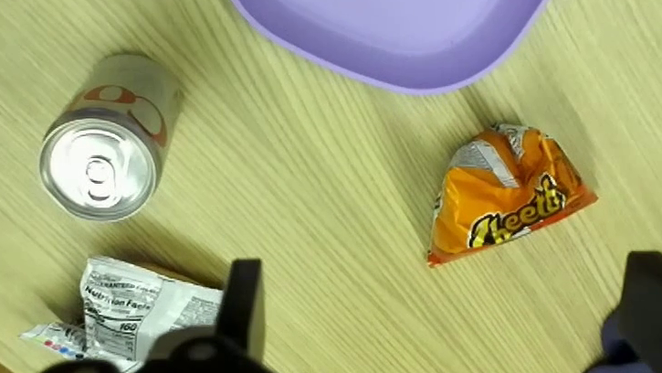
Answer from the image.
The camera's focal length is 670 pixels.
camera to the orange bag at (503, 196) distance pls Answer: It's 37.5cm away.
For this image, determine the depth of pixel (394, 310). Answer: About 49.1cm from the camera.
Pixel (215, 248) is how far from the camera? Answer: Around 45.7cm.
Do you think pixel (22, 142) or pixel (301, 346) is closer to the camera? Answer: Pixel (22, 142) is nearer.
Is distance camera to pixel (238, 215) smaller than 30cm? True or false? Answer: false
